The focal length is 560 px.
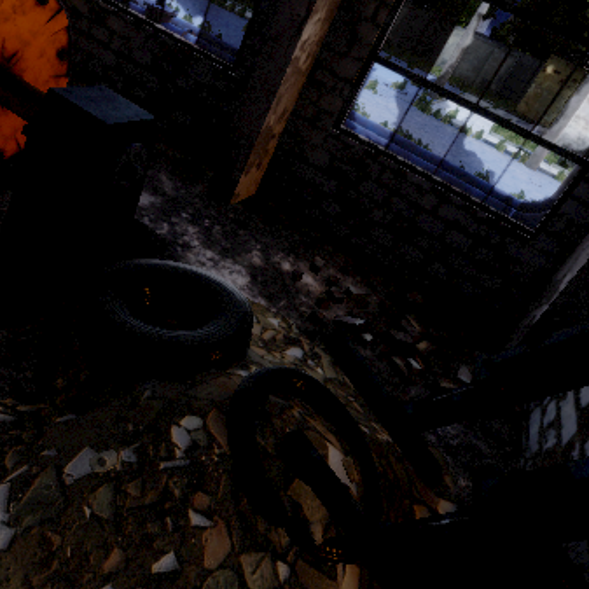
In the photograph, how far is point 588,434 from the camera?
4800mm

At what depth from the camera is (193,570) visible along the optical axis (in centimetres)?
296

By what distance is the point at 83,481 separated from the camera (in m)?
3.12

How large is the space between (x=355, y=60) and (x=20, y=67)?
4049 mm

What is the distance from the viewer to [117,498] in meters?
3.04

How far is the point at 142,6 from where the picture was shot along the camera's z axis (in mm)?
12277

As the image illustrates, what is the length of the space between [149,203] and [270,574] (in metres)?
4.70

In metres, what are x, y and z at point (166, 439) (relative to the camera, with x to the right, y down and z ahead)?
(-0.77, 0.85, 3.29)

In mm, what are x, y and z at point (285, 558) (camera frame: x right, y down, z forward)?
(-70, 1425, 3135)

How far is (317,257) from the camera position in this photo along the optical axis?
7216 mm

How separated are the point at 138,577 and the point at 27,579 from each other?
57 centimetres

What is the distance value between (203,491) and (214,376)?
901mm

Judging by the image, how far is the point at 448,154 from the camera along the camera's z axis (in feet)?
62.1

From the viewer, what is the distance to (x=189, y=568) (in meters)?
2.96

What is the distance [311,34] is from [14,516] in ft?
19.5

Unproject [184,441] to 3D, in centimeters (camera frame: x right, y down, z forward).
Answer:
(-67, 86, 329)

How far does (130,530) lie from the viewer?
3.00 meters
